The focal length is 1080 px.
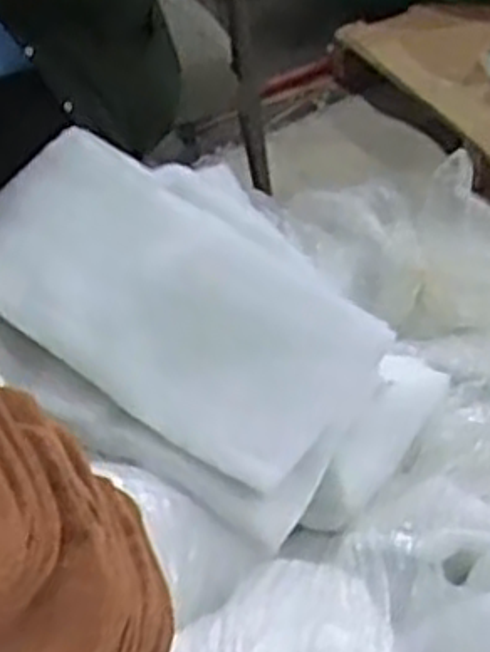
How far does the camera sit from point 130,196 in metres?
1.381

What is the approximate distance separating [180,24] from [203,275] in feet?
2.142

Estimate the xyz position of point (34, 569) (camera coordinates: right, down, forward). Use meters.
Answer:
(-0.123, 0.142, 0.625)

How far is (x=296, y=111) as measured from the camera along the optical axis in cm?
235.1

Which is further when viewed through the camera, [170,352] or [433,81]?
[433,81]

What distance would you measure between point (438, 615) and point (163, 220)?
0.581m

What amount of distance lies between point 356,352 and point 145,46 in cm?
67.1

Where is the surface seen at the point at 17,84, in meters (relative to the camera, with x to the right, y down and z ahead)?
(-0.317, -0.337, 1.485)

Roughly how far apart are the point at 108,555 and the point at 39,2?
3.043 feet

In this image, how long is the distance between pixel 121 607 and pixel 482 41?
1.835 m

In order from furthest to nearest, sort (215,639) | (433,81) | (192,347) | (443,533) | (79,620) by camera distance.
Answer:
(433,81), (192,347), (443,533), (215,639), (79,620)

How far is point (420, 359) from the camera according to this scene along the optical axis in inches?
59.16

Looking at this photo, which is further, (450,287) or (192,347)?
(450,287)

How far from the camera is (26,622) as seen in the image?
2.011 feet

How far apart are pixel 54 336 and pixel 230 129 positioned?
0.847 meters

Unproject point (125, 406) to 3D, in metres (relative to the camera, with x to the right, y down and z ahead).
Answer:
(-0.144, 0.097, 1.293)

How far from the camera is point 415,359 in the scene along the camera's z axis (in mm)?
1490

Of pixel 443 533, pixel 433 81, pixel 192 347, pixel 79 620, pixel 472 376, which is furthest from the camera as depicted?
pixel 433 81

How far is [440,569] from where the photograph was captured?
1.151 metres

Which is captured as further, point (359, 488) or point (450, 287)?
point (450, 287)

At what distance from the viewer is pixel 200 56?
72.75 inches

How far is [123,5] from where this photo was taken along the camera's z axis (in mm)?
1555

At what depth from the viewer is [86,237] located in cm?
134.4
